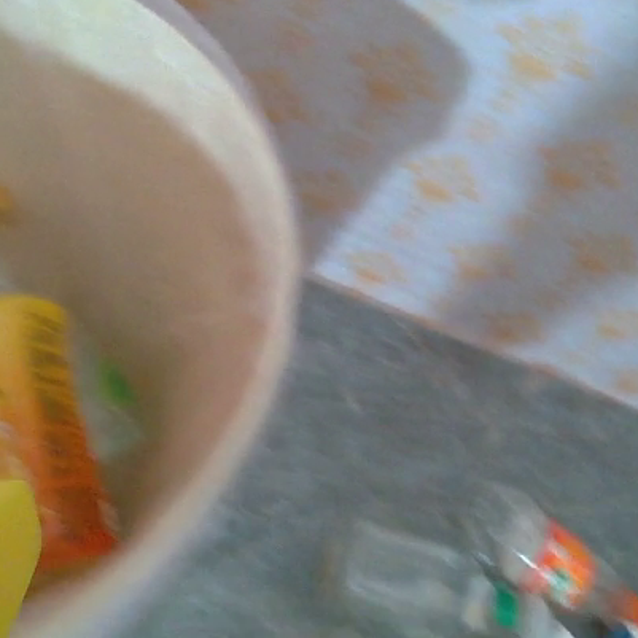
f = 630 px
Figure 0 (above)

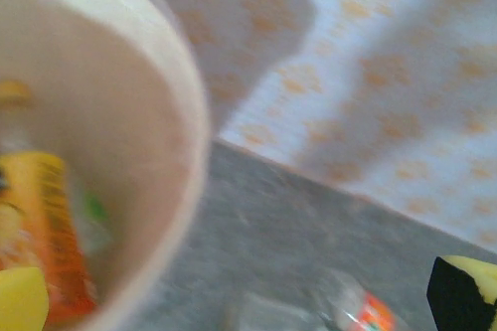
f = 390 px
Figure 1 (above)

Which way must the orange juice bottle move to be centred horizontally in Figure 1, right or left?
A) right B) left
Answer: A
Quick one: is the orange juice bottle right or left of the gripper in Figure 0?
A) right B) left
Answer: B
